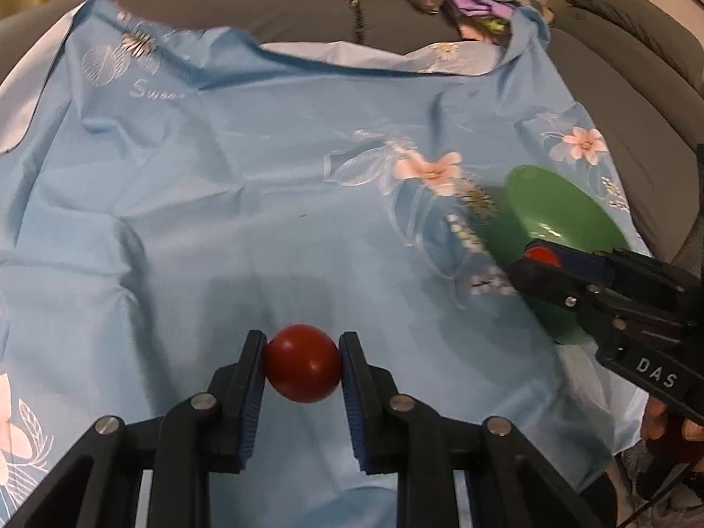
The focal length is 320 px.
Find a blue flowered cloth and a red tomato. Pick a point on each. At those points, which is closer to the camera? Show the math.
Blue flowered cloth: pixel (183, 192), depth ≈ 24.7 cm
Red tomato: pixel (300, 358), depth ≈ 10.3 cm
Depths: 10.3 < 24.7
Answer: red tomato
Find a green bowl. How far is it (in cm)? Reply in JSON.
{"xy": [538, 204], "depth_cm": 30.8}
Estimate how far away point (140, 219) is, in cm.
23.3
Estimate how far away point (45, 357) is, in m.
0.170
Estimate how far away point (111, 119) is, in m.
0.317
